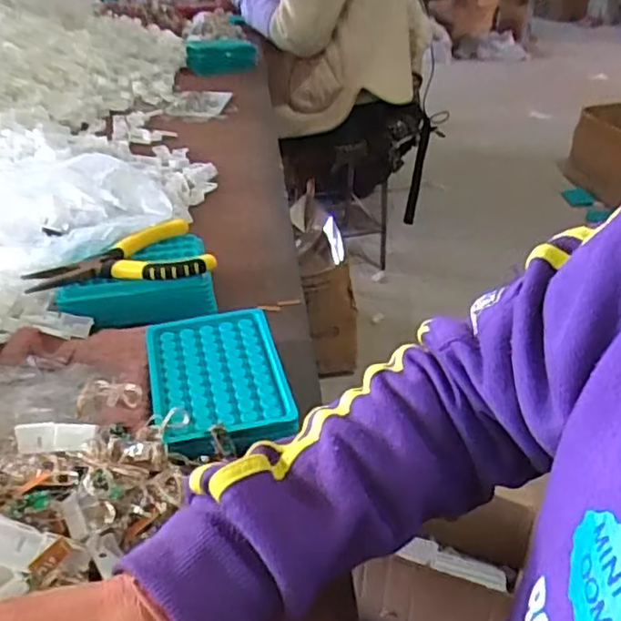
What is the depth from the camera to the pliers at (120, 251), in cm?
57.6
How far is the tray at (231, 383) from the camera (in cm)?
49.3
